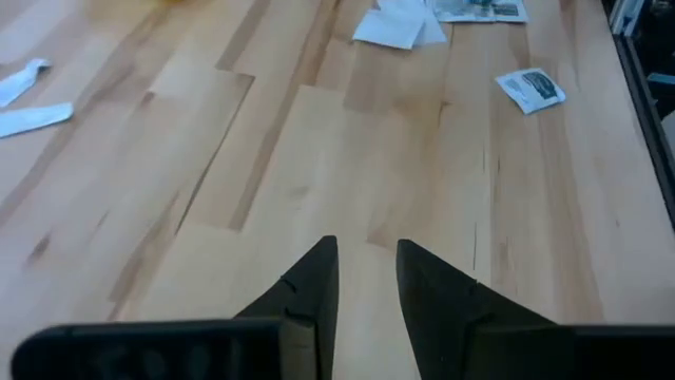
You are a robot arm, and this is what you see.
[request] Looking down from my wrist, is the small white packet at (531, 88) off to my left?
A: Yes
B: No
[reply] B
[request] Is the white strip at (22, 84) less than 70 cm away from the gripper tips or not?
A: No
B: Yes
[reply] B
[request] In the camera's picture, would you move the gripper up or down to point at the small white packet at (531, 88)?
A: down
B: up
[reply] B
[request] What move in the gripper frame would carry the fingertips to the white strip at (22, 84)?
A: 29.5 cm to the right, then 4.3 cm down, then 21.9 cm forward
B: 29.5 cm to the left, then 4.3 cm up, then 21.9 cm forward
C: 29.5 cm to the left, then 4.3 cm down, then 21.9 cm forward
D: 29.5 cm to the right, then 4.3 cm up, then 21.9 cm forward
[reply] B
